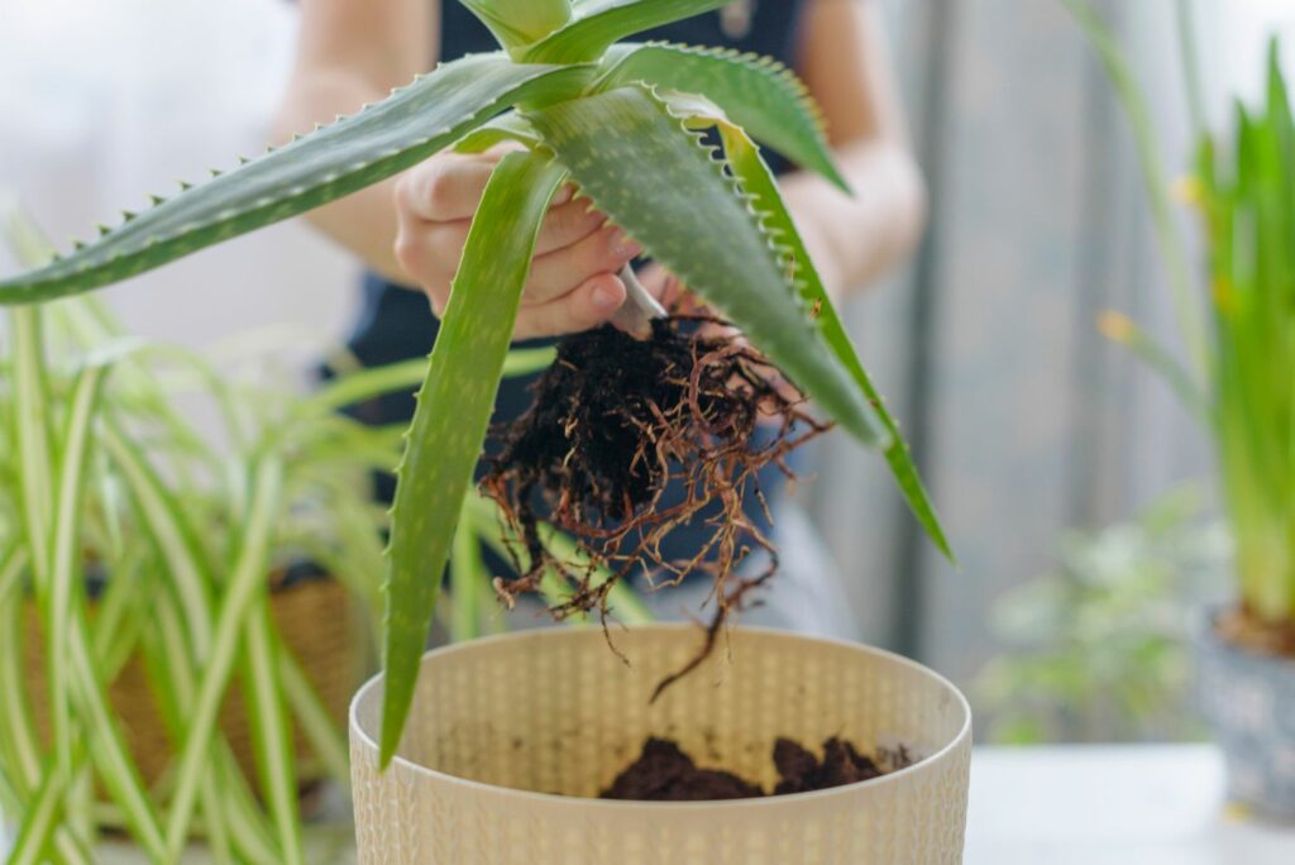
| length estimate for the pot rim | 18.0cm |
